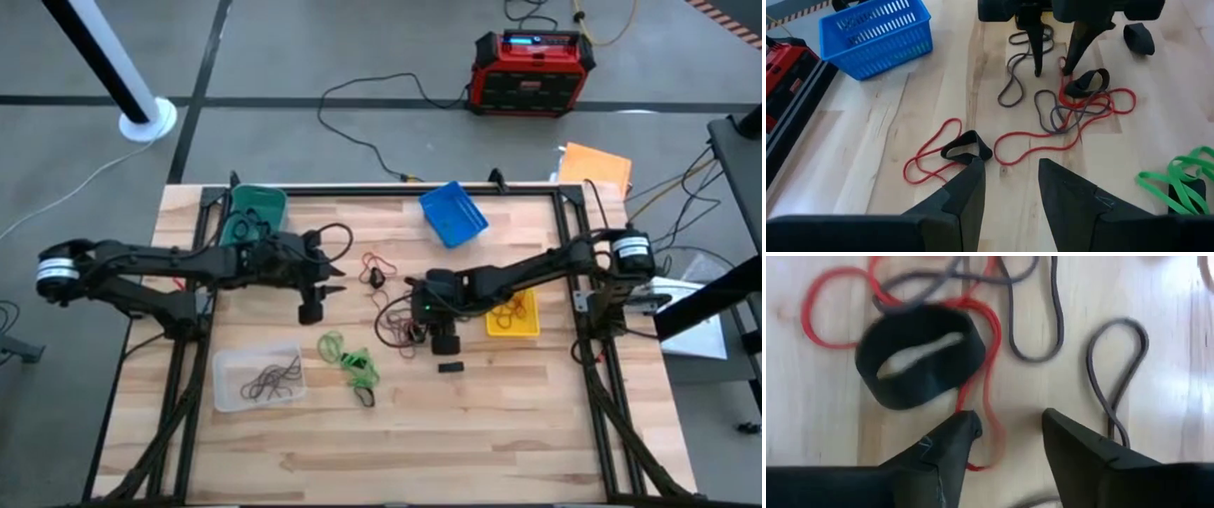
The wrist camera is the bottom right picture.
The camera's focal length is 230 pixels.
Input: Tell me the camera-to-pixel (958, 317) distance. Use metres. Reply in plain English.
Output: 0.094 metres.
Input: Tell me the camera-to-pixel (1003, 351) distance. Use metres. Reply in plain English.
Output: 0.104 metres.
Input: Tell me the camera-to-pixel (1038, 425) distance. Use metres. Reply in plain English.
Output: 0.105 metres.
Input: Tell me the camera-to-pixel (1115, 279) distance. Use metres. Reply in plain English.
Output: 0.113 metres.
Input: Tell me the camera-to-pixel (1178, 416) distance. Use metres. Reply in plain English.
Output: 0.116 metres.
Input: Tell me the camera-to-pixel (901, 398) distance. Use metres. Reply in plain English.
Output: 0.090 metres.
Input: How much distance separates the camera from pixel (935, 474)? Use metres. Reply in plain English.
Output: Maybe 0.054 metres.
